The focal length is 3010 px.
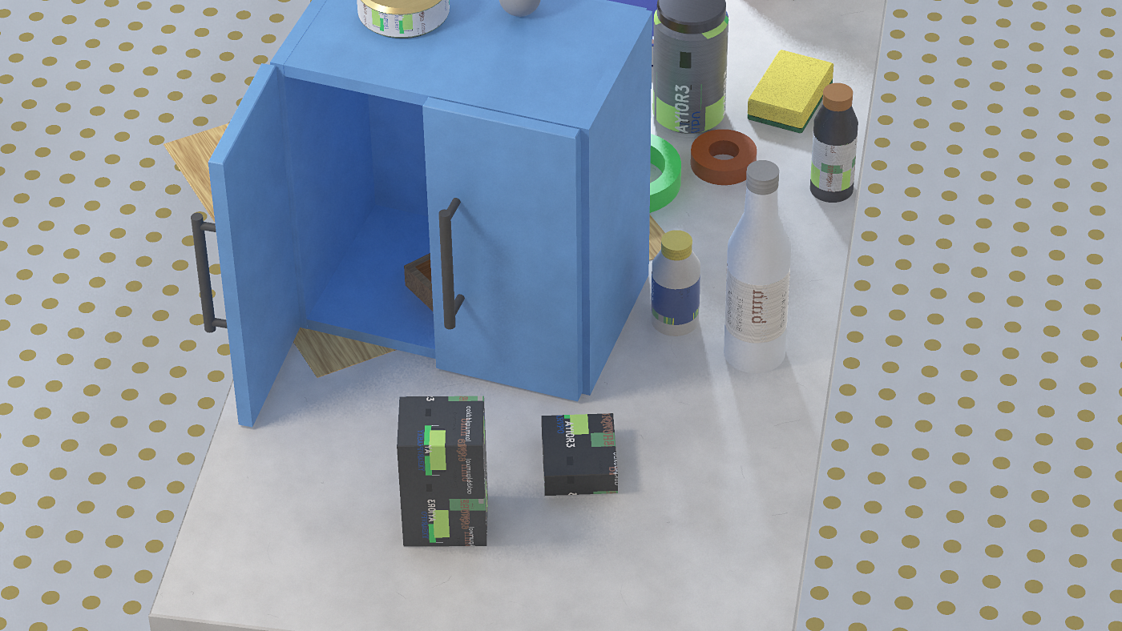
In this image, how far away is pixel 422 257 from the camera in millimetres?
2978

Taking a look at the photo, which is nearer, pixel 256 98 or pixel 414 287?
pixel 256 98

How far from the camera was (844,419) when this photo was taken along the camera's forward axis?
158.37 inches

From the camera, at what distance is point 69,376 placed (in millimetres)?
4097

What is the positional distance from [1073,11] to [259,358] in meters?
2.196

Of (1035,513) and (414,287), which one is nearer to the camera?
(414,287)

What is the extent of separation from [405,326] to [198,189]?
31.8cm

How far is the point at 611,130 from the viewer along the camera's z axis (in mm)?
2743

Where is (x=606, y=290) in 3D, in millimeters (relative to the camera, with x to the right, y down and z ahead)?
(43, -24, 2857)

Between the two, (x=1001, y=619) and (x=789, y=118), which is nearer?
(x=789, y=118)

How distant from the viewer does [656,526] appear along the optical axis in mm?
2761

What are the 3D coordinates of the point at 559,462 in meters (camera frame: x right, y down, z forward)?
(-0.001, 0.136, 2.786)

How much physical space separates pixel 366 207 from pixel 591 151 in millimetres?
430

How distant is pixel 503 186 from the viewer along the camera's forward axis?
272.4 cm

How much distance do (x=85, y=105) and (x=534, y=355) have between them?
1.848 metres

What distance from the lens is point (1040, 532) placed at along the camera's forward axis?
3867 mm

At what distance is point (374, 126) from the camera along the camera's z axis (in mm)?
3006
